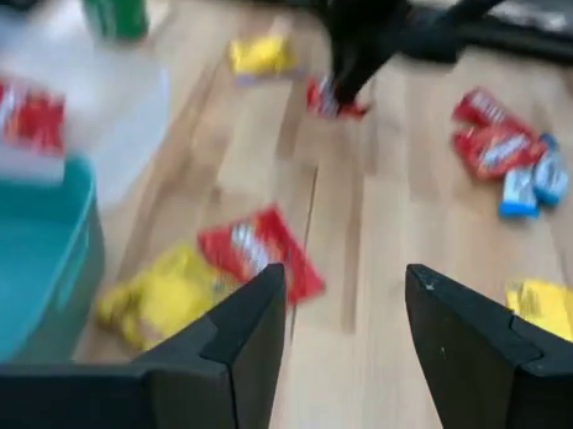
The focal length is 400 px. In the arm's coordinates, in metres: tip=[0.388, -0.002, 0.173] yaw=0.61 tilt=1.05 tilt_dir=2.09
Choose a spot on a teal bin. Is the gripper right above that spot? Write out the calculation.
Teal bin: at (9, 242)
Where the gripper would land: (285, 422)
Error right in the image ≈ -0.206 m
Error up in the image ≈ 0.111 m
Image right, in the arm's axes = (cos(yaw), sin(yaw)) = (cos(0.61), sin(0.61)) = (0.820, 0.573)
Image up, in the arm's axes = (-sin(yaw), cos(yaw)) = (-0.573, 0.820)
Move = error right · image right + error up · image up = -0.206 · (0.820, 0.573) + 0.111 · (-0.573, 0.820) = (-0.233, -0.027) m
Goal = tip + move = (0.388, -0.002) + (-0.233, -0.027) = (0.155, -0.029) m
Length of the move = √((-0.233)² + (-0.027)²) = 0.235 m
Lined up (within 0.02 m)? 0.235 ≥ 0.02, so no
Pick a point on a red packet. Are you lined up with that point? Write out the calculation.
Red packet: at (253, 243)
Where the gripper would land: (285, 422)
Error right in the image ≈ -0.031 m
Error up in the image ≈ 0.124 m
Image right, in the arm's axes = (cos(yaw), sin(yaw)) = (cos(0.61), sin(0.61)) = (0.820, 0.573)
Image up, in the arm's axes = (-sin(yaw), cos(yaw)) = (-0.573, 0.820)
Move = error right · image right + error up · image up = -0.031 · (0.820, 0.573) + 0.124 · (-0.573, 0.820) = (-0.096, 0.084) m
Goal = tip + move = (0.388, -0.002) + (-0.096, 0.084) = (0.292, 0.082) m
Length of the move = √((-0.096)² + 0.084²) = 0.128 m
Lined up (within 0.02 m)? 0.128 ≥ 0.02, so no
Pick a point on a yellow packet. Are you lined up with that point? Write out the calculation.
Yellow packet: at (556, 306)
Where the gripper would land: (285, 422)
Error right in the image ≈ 0.205 m
Error up in the image ≈ 0.085 m
Image right, in the arm's axes = (cos(yaw), sin(yaw)) = (cos(0.61), sin(0.61)) = (0.820, 0.573)
Image up, in the arm's axes = (-sin(yaw), cos(yaw)) = (-0.573, 0.820)
Move = error right · image right + error up · image up = 0.205 · (0.820, 0.573) + 0.085 · (-0.573, 0.820) = (0.119, 0.187) m
Goal = tip + move = (0.388, -0.002) + (0.119, 0.187) = (0.507, 0.185) m
Length of the move = √(0.119² + 0.187²) = 0.222 m
Lined up (within 0.02 m)? 0.222 ≥ 0.02, so no
